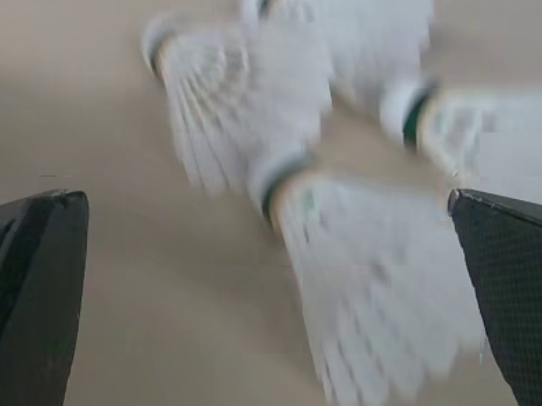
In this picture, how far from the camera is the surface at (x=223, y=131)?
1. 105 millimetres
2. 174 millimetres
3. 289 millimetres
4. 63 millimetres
2
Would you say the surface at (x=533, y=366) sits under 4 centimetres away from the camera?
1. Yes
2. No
2
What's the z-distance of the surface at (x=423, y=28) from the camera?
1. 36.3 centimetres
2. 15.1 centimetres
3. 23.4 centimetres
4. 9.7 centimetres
3
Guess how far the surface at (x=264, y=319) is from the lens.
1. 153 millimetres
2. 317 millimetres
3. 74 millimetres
1
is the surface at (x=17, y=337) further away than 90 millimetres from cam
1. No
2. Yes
1
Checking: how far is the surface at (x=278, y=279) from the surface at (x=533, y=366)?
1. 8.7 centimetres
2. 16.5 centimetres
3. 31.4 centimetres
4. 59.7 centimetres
1
